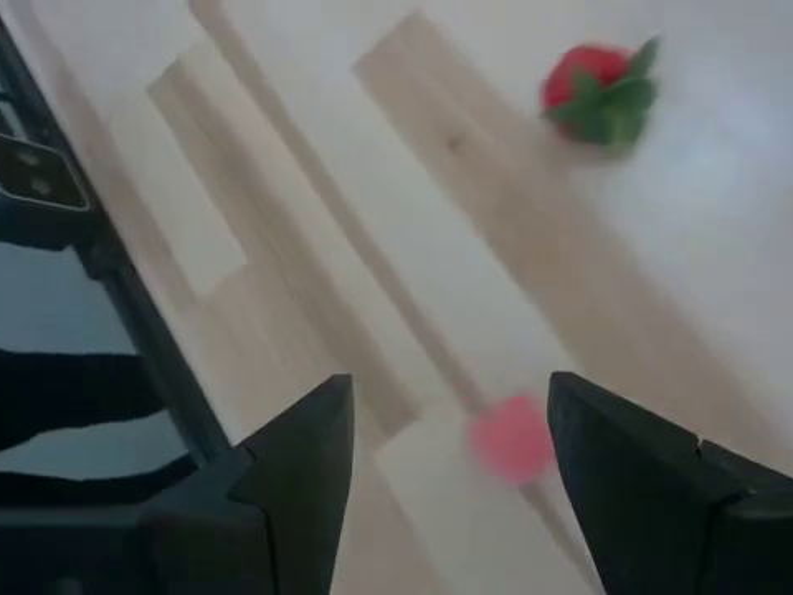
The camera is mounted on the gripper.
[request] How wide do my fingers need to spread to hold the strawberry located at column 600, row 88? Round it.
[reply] Probably around 0.04 meters.
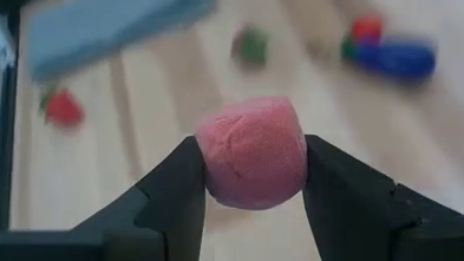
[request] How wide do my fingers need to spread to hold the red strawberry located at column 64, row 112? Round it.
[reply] Probably around 0.04 meters.
